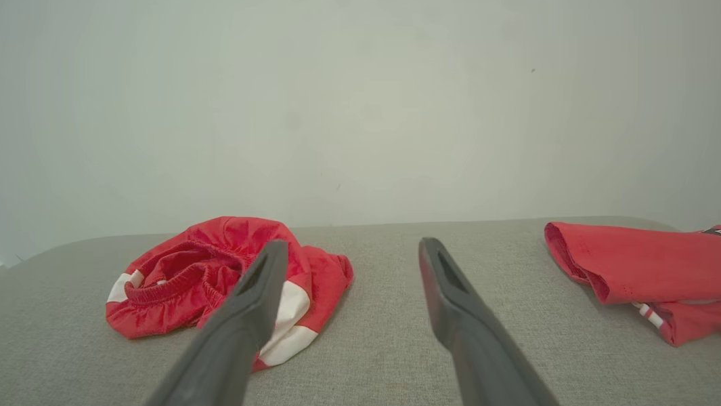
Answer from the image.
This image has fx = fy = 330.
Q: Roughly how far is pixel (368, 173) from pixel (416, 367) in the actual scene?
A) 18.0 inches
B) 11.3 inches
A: A
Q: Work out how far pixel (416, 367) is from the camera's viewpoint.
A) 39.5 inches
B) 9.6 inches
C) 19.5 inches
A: B
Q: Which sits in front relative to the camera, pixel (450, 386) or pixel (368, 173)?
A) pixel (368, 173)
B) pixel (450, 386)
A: B
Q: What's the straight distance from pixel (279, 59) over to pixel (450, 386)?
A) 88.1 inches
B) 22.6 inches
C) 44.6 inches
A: B
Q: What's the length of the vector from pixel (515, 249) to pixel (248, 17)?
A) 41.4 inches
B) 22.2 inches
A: B
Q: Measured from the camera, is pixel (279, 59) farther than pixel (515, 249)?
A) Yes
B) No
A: A
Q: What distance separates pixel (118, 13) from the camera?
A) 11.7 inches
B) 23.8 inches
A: B
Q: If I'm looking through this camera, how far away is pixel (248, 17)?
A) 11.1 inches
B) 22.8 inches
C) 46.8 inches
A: B
